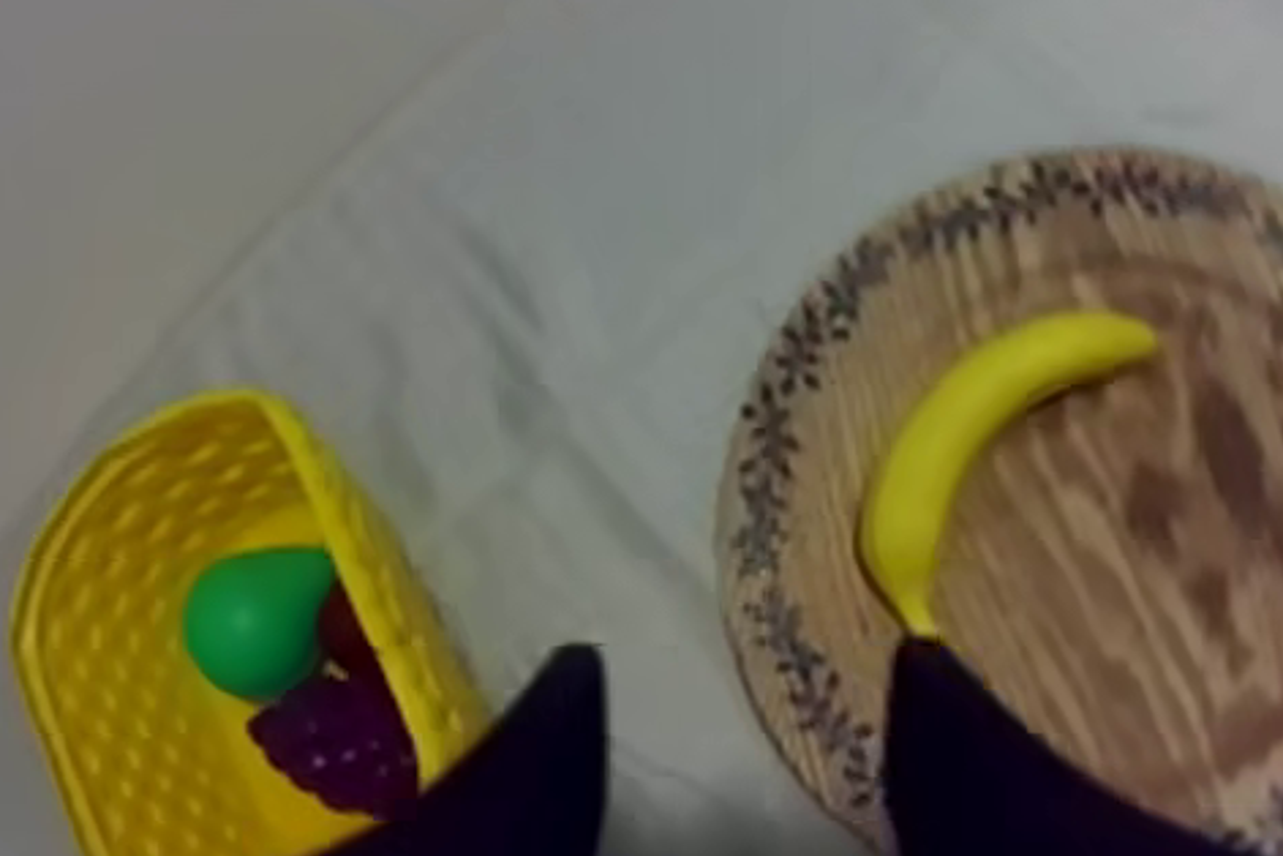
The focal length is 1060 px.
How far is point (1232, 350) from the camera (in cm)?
41.5
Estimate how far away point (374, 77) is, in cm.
52.6
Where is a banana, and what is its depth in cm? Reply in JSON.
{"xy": [1074, 347], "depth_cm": 42.2}
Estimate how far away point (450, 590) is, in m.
0.483
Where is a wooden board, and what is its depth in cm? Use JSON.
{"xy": [1208, 603], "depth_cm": 38.8}
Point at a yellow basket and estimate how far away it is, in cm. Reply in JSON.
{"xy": [216, 486], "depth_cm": 43.7}
